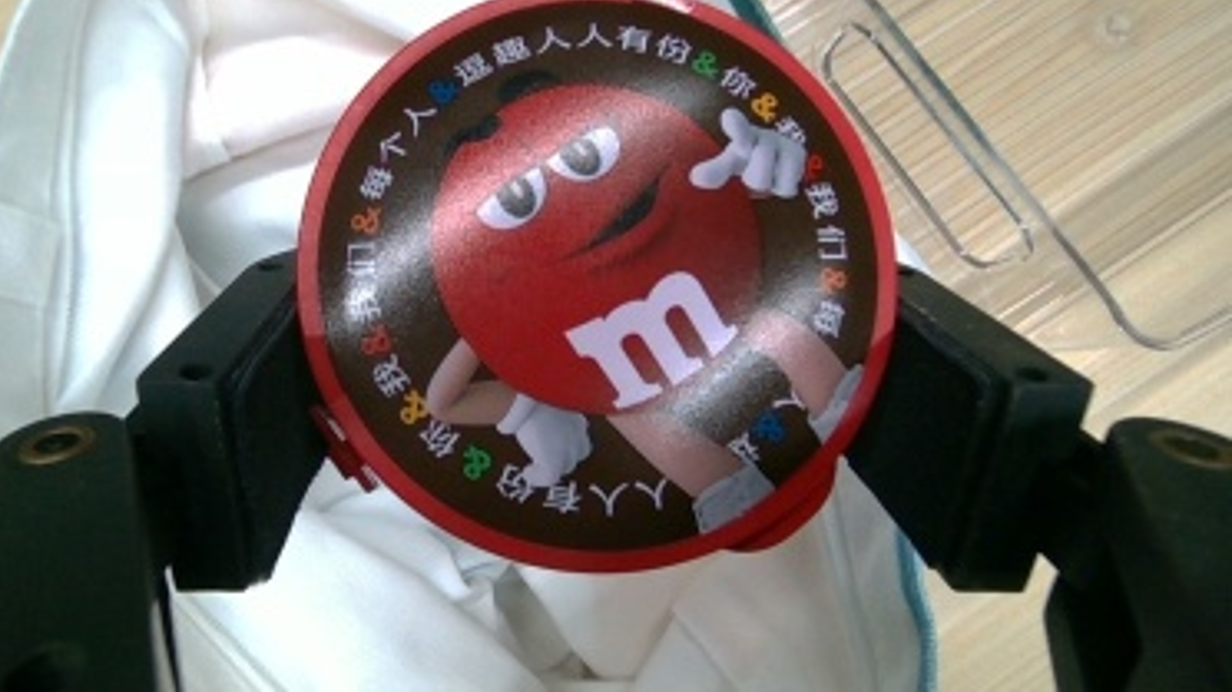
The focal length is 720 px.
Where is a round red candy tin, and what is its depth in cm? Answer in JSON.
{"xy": [594, 269], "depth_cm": 8.4}
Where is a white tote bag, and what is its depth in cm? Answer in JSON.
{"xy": [220, 8], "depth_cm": 27.0}
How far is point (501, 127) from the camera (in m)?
0.085
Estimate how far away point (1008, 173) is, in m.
0.271
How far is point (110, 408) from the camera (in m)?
0.215
